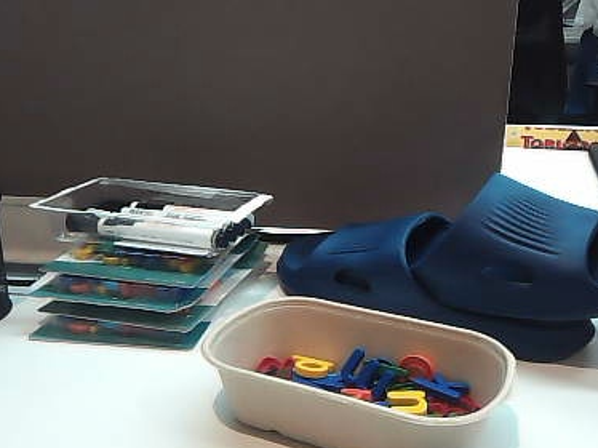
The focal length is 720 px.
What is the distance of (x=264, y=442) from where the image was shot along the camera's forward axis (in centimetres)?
43.6

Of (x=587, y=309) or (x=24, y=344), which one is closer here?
(x=587, y=309)

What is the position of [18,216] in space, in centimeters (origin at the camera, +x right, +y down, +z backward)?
(-28.5, -0.7, -75.9)

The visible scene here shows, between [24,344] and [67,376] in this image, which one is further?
[24,344]

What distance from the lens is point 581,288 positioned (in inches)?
19.25

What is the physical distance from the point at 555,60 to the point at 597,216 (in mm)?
2590

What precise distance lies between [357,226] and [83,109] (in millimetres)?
304

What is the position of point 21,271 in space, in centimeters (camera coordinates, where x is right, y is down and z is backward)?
(-26.4, 4.5, -71.0)

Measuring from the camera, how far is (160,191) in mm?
677

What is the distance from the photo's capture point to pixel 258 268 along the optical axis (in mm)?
706

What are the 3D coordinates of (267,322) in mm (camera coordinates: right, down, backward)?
(-22, 69, -510)

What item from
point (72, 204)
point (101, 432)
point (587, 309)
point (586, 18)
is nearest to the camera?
point (101, 432)

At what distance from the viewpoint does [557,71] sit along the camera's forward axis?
2.915m

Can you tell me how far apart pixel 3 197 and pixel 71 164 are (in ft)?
0.272

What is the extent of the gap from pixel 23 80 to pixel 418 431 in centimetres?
54.9

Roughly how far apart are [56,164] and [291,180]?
242 millimetres

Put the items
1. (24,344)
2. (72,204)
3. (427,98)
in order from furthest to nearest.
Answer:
1. (427,98)
2. (72,204)
3. (24,344)

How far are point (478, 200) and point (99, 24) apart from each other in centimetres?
39.9

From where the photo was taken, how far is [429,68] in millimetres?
674

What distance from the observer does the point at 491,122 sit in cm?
68.5

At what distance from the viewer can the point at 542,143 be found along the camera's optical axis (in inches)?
47.87

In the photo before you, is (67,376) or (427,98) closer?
(67,376)

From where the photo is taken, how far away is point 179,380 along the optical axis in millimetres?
509
